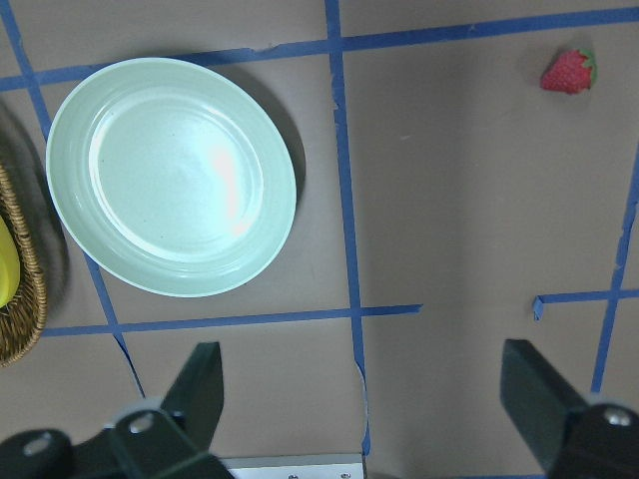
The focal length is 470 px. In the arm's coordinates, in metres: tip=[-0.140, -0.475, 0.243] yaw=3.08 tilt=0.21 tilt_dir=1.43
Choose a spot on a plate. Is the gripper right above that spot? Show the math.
Plate: at (172, 179)
Where the gripper would land: (352, 165)
Error right in the image ≈ -0.148 m
Error up in the image ≈ -0.007 m
Image right, in the arm's axes = (cos(yaw), sin(yaw)) = (cos(3.08), sin(3.08)) = (-0.998, 0.062)
Image up, in the arm's axes = (-sin(yaw), cos(yaw)) = (-0.062, -0.998)
Move = error right · image right + error up · image up = -0.148 · (-0.998, 0.062) + (-0.007) · (-0.062, -0.998) = (0.148, -0.002) m
New position = tip + move = (-0.140, -0.475) + (0.148, -0.002) = (0.008, -0.477) m
Length of the move = √(0.148² + (-0.002)²) = 0.148 m
Lined up (within 0.02 m)? 0.148 ≥ 0.02, so no
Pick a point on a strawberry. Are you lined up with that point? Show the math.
Strawberry: at (571, 75)
Where the gripper would land: (352, 165)
Error right in the image ≈ 0.151 m
Error up in the image ≈ 0.068 m
Image right, in the arm's axes = (cos(yaw), sin(yaw)) = (cos(3.08), sin(3.08)) = (-0.998, 0.062)
Image up, in the arm's axes = (-sin(yaw), cos(yaw)) = (-0.062, -0.998)
Move = error right · image right + error up · image up = 0.151 · (-0.998, 0.062) + 0.068 · (-0.062, -0.998) = (-0.155, -0.059) m
New position = tip + move = (-0.140, -0.475) + (-0.155, -0.059) = (-0.295, -0.534) m
Length of the move = √((-0.155)² + (-0.059)²) = 0.166 m
Lined up (within 0.02 m)? 0.166 ≥ 0.02, so no
